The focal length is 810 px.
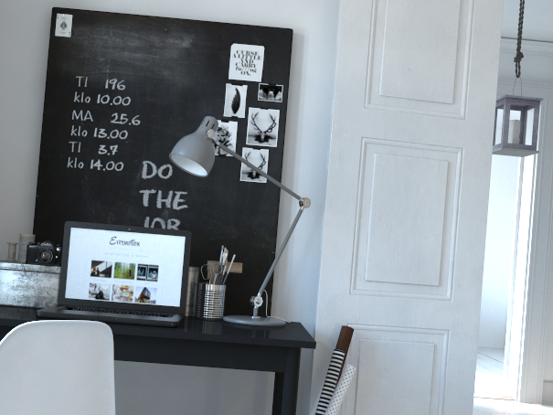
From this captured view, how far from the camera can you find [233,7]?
130 inches

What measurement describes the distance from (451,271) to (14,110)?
1.84m

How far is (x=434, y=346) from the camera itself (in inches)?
125

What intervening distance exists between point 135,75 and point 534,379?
4.41 meters

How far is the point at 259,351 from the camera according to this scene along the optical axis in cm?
251

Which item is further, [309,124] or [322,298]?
[309,124]

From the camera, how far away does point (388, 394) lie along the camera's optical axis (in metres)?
3.11

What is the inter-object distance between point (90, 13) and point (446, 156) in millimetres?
1510

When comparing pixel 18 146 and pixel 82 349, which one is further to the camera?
pixel 18 146

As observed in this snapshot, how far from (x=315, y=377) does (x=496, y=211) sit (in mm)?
7849

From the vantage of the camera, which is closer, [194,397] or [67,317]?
[67,317]

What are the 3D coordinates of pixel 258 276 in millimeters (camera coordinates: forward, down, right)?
(3181, 272, -72)

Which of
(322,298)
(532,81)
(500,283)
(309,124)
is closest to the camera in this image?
(322,298)

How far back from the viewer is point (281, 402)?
3007 millimetres

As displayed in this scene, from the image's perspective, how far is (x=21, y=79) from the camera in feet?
10.6

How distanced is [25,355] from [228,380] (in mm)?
1426

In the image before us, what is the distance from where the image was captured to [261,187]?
10.5 feet

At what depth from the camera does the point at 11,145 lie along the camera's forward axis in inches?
127

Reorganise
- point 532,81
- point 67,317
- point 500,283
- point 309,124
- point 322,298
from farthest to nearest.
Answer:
point 500,283, point 532,81, point 309,124, point 322,298, point 67,317

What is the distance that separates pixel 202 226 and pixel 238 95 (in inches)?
21.0

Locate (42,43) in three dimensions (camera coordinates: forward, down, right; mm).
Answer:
(3246, -652, -931)

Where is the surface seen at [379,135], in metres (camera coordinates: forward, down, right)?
(3.14, -0.28, 0.40)

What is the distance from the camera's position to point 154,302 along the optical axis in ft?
9.30
